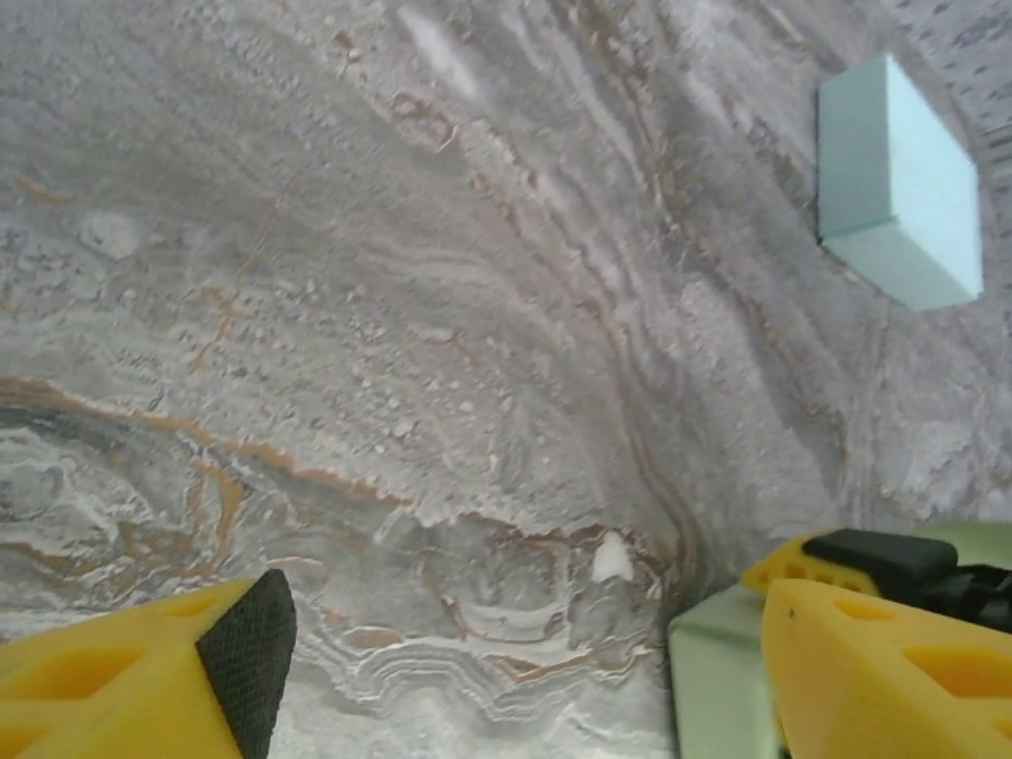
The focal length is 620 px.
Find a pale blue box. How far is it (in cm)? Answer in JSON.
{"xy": [897, 181], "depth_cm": 33.5}
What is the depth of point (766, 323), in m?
0.310
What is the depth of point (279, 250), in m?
0.157
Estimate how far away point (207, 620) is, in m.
0.075
